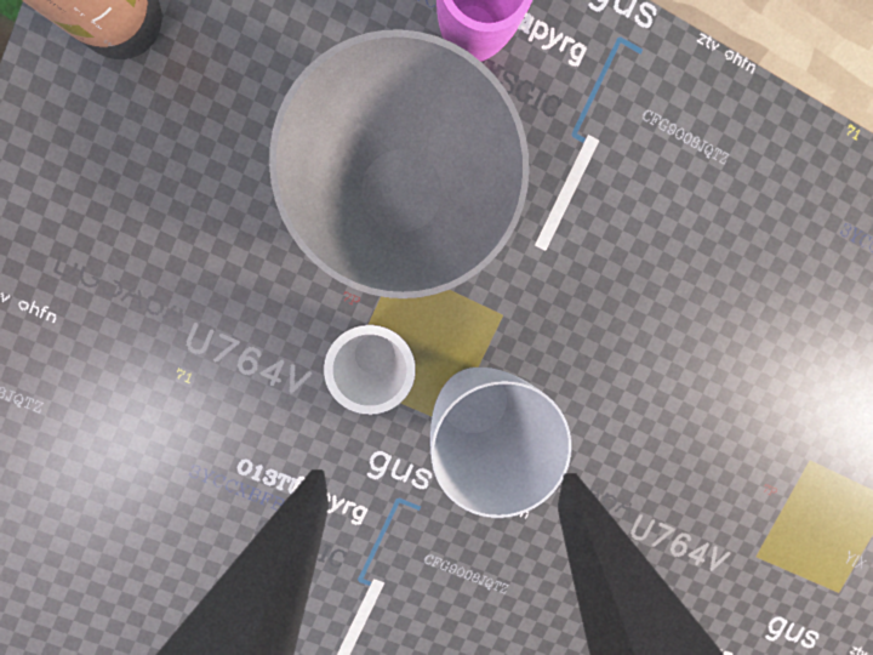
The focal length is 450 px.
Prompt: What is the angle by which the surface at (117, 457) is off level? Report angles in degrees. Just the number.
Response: 0

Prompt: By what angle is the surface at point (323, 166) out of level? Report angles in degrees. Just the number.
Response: 54

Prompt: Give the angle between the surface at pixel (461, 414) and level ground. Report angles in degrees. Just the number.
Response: 0

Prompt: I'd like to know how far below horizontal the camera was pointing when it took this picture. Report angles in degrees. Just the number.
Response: 82

